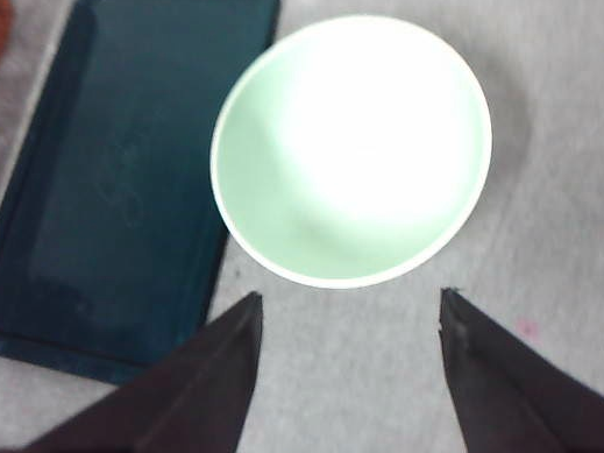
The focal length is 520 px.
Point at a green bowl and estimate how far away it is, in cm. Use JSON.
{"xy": [353, 136], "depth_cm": 30.8}
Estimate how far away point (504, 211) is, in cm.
27.4
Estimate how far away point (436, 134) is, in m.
0.29
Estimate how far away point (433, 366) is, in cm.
26.2
